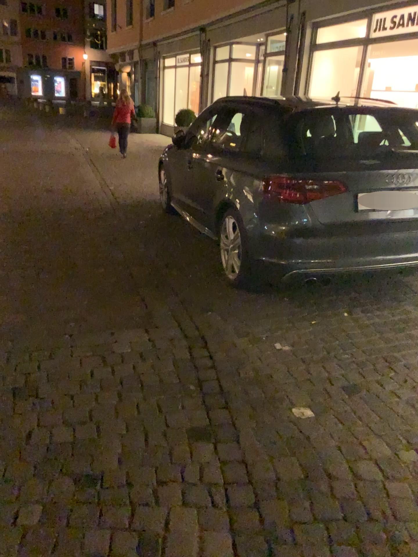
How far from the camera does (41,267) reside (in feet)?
12.3

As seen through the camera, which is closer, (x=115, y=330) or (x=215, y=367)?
(x=215, y=367)

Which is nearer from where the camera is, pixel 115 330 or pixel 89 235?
pixel 115 330

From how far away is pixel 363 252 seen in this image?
2967mm

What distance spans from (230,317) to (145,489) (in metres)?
1.52

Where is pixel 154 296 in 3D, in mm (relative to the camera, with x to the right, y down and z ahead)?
(-389, 171, 3359)

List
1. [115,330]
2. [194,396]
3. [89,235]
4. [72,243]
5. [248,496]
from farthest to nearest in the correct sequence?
[89,235]
[72,243]
[115,330]
[194,396]
[248,496]

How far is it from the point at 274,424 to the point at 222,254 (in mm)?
1916

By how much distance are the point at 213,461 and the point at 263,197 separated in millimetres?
1758

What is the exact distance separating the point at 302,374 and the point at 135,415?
92 cm

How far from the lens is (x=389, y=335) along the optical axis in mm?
2885

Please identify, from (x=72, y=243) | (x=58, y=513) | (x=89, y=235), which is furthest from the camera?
(x=89, y=235)

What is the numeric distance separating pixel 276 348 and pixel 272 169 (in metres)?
1.17

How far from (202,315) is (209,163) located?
4.87 ft

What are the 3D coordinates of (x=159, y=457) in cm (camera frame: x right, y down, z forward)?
(-20, 74, 185)

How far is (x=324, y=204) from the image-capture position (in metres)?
2.93

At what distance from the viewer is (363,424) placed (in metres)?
2.09

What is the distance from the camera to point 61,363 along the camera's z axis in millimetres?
2438

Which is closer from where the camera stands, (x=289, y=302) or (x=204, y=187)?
(x=289, y=302)

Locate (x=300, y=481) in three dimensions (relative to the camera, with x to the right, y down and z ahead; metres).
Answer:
(0.35, 0.80, 1.77)

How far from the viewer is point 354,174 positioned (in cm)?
289

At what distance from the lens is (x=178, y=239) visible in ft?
15.7

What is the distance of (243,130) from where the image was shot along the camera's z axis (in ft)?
11.8
